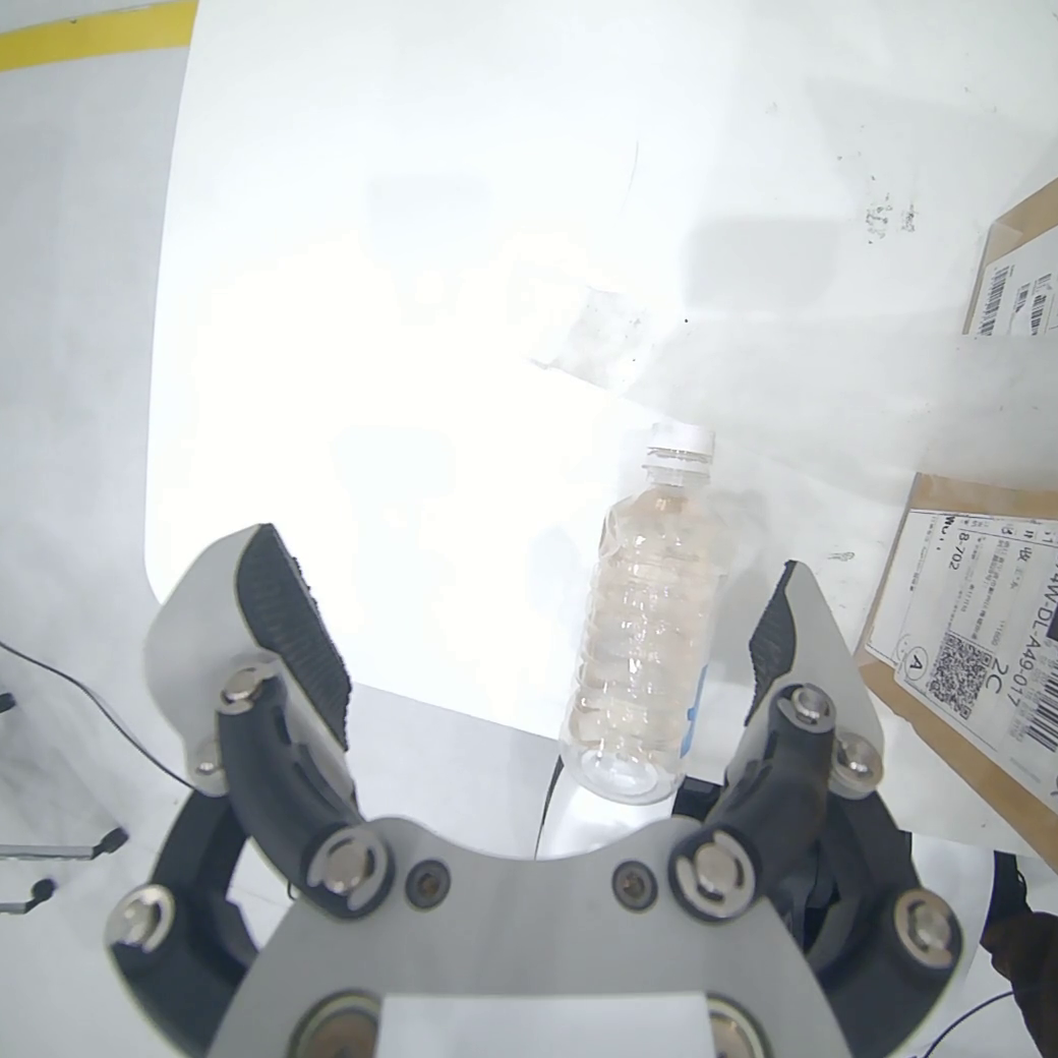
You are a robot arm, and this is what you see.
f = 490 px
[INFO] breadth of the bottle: 6.0 cm
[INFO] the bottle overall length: 17.9 cm
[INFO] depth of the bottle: 22.0 cm
